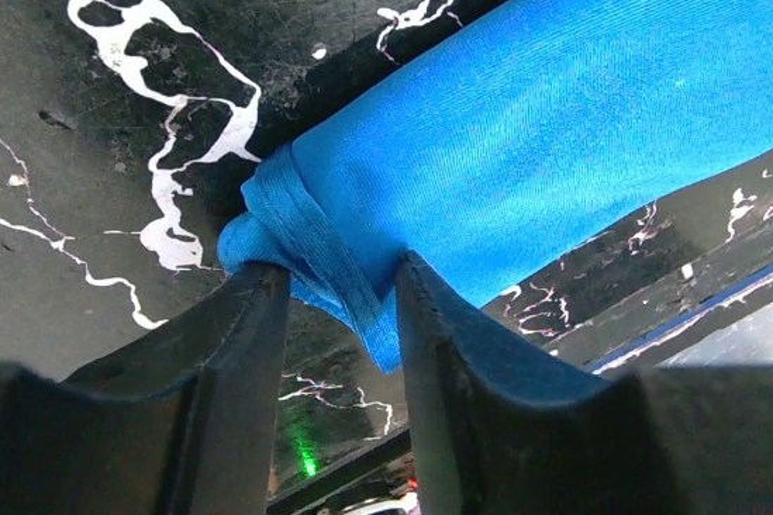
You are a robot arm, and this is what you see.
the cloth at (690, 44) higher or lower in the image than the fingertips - higher
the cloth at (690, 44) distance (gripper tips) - 3.5 in
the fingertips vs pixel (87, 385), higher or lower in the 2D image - higher
